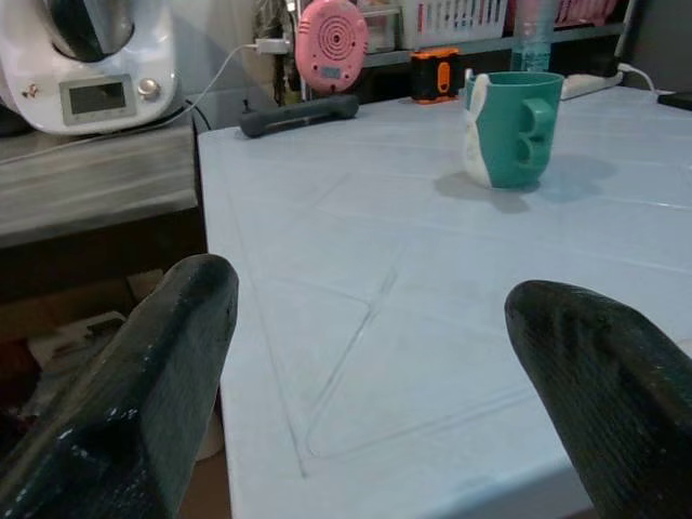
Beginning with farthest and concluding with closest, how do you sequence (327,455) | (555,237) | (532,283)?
(555,237) → (327,455) → (532,283)

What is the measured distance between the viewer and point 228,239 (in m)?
0.386

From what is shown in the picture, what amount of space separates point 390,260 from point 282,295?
0.273 ft

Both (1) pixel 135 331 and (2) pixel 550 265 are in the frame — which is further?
(2) pixel 550 265

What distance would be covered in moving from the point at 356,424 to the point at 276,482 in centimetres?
4.2

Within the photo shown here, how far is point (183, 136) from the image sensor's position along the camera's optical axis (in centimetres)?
73.2

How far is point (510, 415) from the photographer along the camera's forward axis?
0.647 ft

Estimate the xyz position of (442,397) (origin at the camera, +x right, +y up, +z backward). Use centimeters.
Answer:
(4.4, -6.5, -21.0)

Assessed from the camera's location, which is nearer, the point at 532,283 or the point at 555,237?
the point at 532,283

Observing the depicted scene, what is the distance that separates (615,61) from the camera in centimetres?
78.3

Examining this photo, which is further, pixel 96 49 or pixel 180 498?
pixel 96 49

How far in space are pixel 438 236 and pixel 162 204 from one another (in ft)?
0.999

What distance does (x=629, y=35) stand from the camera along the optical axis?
38.03 inches

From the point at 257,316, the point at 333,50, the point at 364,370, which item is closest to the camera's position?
the point at 364,370

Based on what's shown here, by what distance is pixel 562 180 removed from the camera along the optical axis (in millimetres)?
424

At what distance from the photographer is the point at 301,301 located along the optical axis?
0.956 feet

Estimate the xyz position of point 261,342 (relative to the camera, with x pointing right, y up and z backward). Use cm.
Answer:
(-5.1, -4.8, -25.8)

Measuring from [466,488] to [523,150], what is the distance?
29.9 cm

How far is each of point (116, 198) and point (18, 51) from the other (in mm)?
520

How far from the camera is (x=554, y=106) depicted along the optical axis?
362 millimetres

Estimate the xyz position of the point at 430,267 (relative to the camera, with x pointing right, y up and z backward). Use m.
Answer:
(0.057, -0.006, -0.310)

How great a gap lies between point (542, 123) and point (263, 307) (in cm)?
26.4

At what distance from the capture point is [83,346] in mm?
1013
